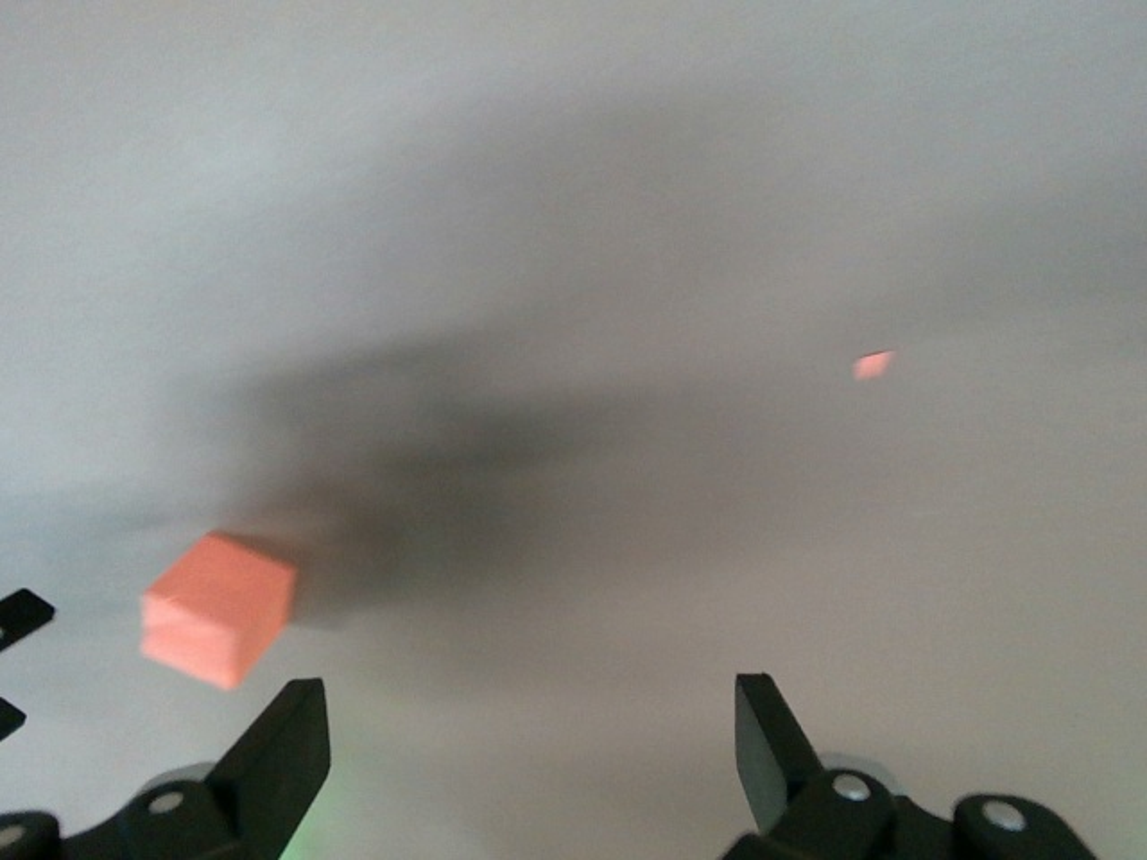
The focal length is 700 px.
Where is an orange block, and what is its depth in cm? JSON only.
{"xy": [217, 610], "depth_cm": 38.6}
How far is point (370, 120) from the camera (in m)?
0.306
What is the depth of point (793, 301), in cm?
30.5
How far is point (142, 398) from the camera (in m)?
0.415
